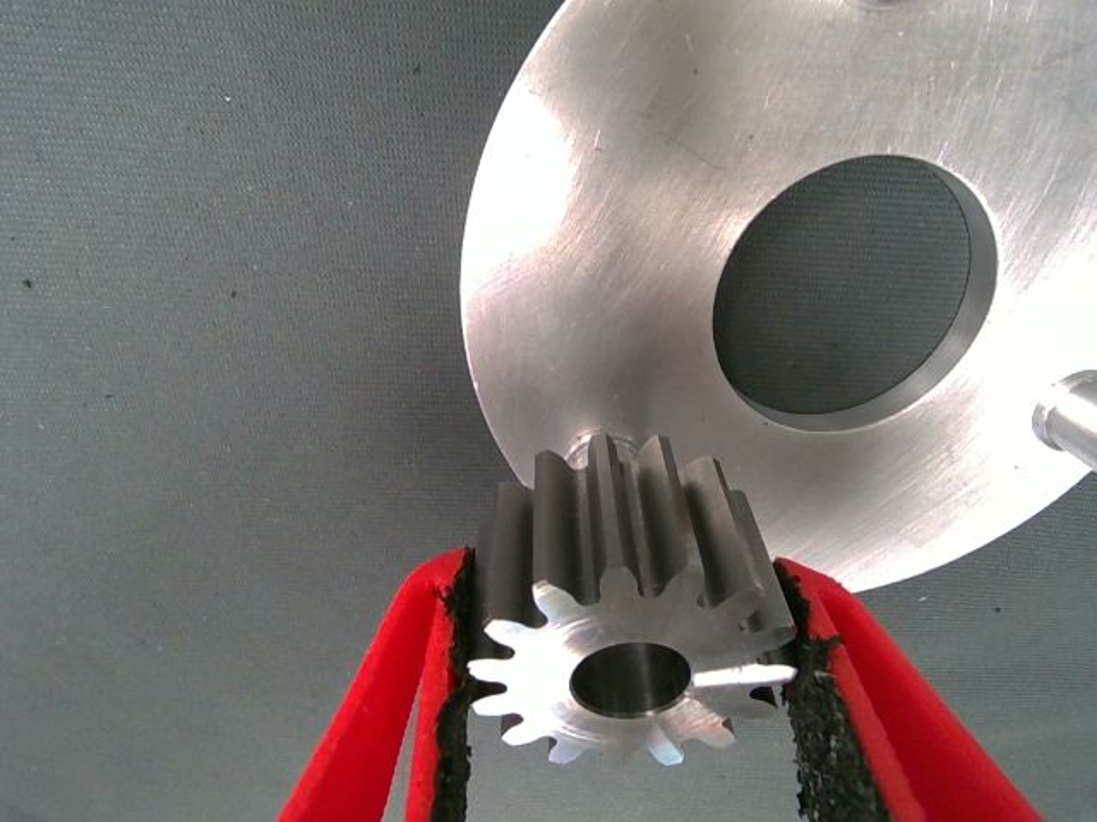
Q1. Would you say the gear at 638,620 is wider than 2 inches? Yes or no?
A1. No.

